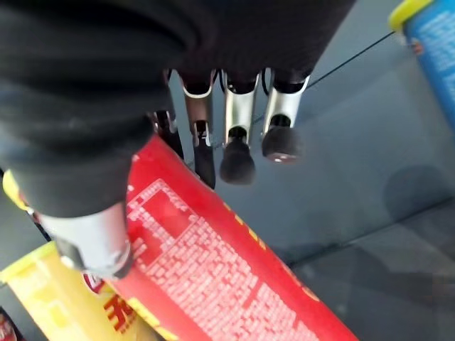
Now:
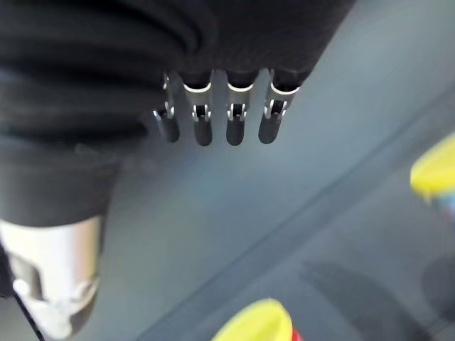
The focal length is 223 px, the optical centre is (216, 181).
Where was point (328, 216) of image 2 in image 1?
[316, 136]
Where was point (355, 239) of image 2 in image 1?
[336, 162]
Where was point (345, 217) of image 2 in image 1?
[333, 139]
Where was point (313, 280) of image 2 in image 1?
[285, 196]
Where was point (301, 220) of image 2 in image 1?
hidden
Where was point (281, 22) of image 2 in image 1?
on the gripper
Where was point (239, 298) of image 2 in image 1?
hidden
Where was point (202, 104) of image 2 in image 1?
on the gripper
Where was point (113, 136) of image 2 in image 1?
on the gripper
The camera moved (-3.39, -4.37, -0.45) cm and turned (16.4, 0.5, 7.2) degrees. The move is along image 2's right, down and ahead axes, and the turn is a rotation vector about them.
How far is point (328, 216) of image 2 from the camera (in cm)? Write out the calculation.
Same point in image 1: (316, 136)
Lens distortion: small
With the camera's turn undone = (316, 136) rotated by (-16.4, -0.5, -7.2) degrees = (309, 189)
Shift in y = 189 - 216 = -27 px
Pixels from centre = 189 - 181 = 8 px
Depth = (focal length * move down - pixels from centre * move ahead) / shift = (223 * (-4.37) - 8 * (-0.45)) / (-27) = (-974.51 - (-3.6)) / (-27) = -970.91 / (-27) = 36.0 cm
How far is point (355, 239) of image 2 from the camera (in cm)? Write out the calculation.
Same point in image 1: (336, 162)
Lens distortion: small
With the camera's turn undone = (336, 162) rotated by (-16.4, -0.5, -7.2) degrees = (335, 211)
Shift in y = 211 - 239 = -28 px
Pixels from centre = 211 - 181 = 30 px
Depth = (focal length * move down - pixels from centre * move ahead) / shift = (223 * (-4.37) - 30 * (-0.45)) / (-28) = (-974.51 - (-13.5)) / (-28) = -961.01 / (-28) = 34.3 cm
